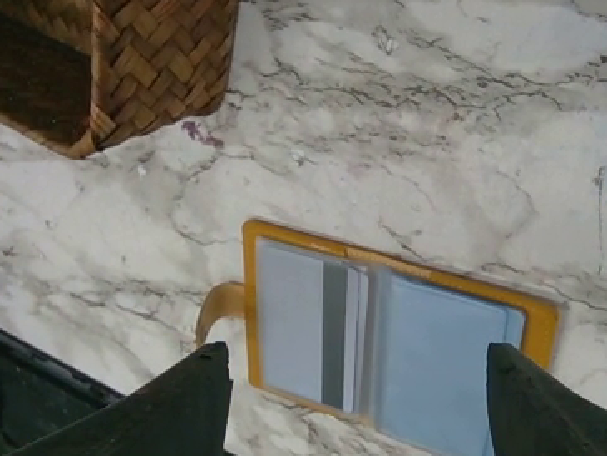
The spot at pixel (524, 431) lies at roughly 10.1 cm from the camera.
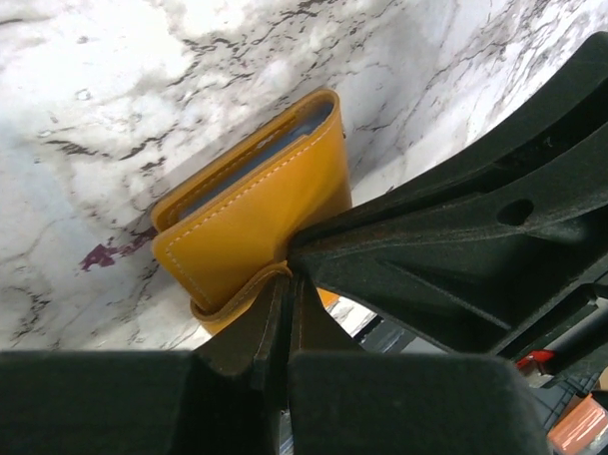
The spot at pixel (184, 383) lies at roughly 3.9 cm from the camera.
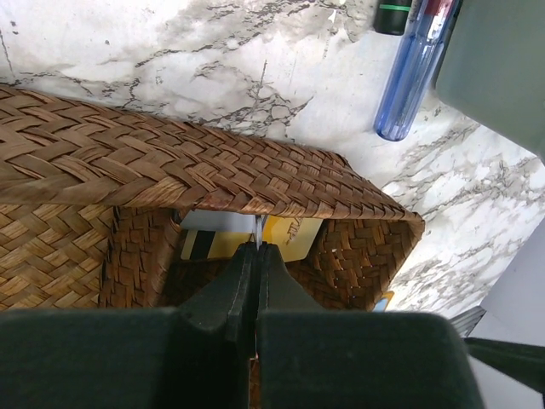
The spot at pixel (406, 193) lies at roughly 31.8 cm from the camera.
